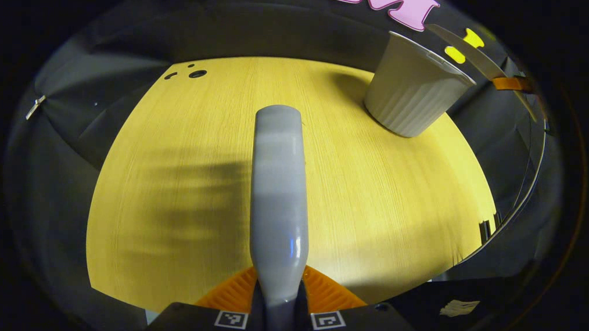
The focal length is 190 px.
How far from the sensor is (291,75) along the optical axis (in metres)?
0.403

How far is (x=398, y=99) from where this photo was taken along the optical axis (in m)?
0.289

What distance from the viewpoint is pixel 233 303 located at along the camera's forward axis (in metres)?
0.070

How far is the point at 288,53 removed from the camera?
0.450 metres

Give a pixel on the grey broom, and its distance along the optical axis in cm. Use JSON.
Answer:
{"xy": [279, 190], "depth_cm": 10.6}

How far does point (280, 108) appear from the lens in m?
0.134

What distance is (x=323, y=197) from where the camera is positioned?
0.248m

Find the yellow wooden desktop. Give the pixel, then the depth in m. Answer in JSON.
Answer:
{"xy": [183, 202], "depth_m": 0.207}

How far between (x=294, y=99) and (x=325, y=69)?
208 mm

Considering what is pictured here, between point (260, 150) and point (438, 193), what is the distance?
1.230 ft

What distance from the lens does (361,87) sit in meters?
0.436

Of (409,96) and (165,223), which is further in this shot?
(409,96)

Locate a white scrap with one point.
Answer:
(455, 308)

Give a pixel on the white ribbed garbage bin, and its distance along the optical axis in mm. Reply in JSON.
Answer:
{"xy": [412, 94], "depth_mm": 259}

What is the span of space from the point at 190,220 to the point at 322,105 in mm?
324

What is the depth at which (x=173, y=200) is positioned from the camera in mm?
206

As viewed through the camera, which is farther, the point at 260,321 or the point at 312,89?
the point at 312,89

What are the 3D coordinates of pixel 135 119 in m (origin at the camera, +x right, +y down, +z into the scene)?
(-0.332, -0.124, 0.275)

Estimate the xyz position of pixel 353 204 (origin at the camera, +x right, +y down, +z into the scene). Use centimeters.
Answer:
(8.5, 6.1, 25.1)

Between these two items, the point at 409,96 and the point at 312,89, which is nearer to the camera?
the point at 409,96

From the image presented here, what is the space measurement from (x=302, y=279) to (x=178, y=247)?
0.552 ft

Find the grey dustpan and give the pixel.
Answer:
(482, 63)
